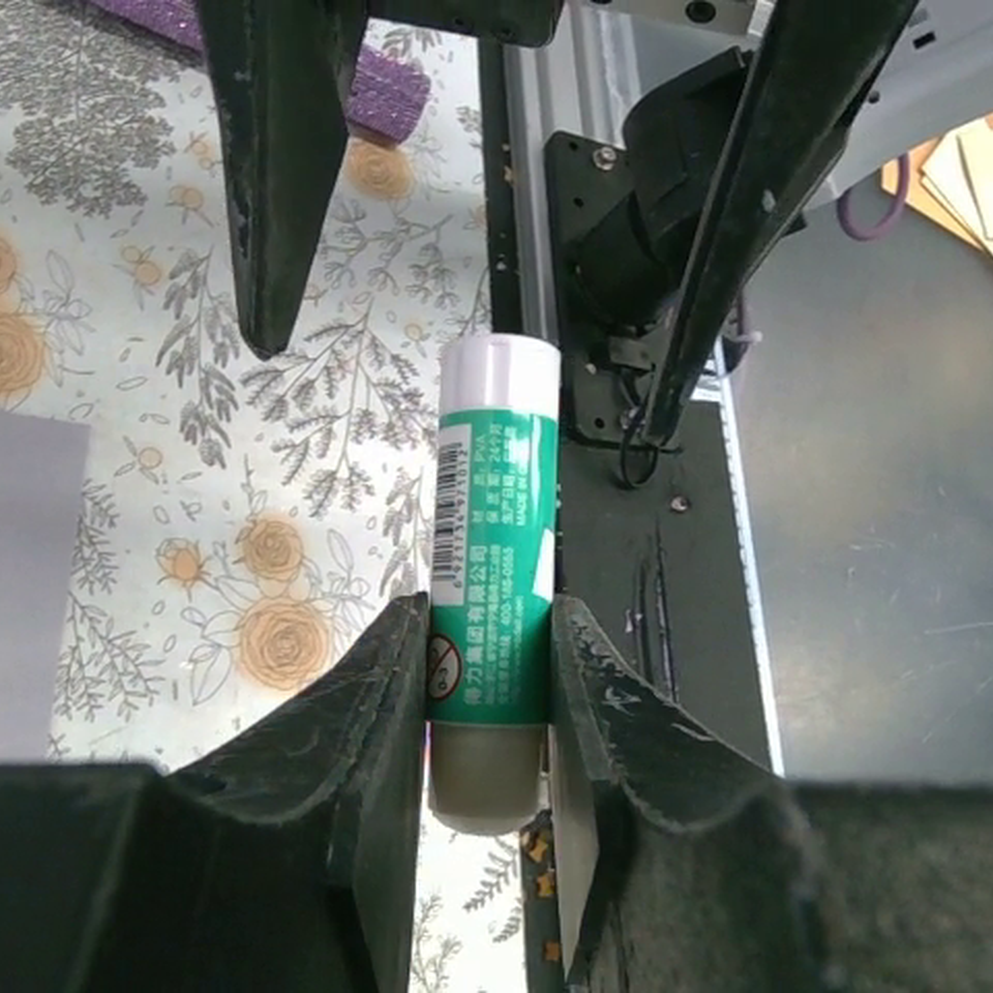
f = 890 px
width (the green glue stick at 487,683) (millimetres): 19
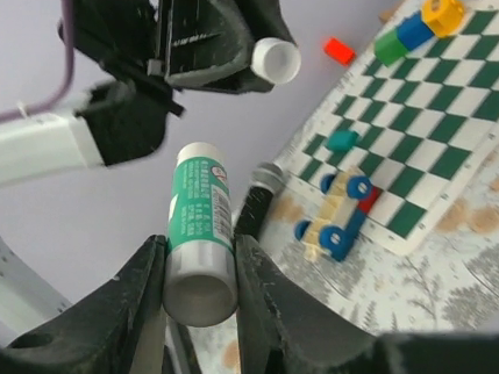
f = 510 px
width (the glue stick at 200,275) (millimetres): 18
